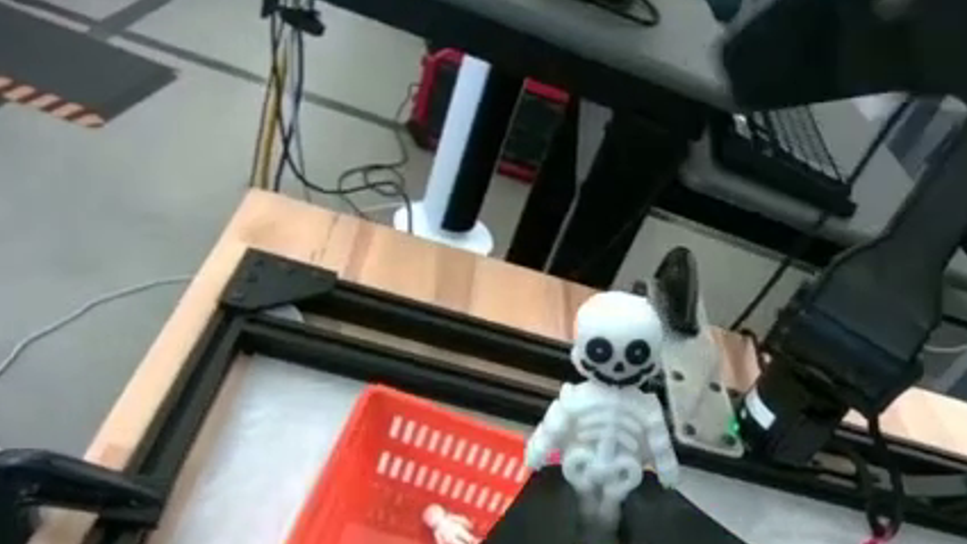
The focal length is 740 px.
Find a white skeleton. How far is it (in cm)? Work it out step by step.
Position in the image: (601, 426)
Opposite edges: (582, 514), (657, 318)
Span in the image = sqrt((657 - 582)^2 + (514 - 318)^2) = 210 px
Real span: about 2.9 cm
Depth = focal length * real span / span in the image = 740 * 2.9 / 210 = 10.2 cm
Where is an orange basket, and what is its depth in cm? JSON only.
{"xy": [415, 458], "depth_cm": 38.8}
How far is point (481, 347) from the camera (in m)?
0.501
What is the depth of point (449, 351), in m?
0.498
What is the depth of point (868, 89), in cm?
11.8
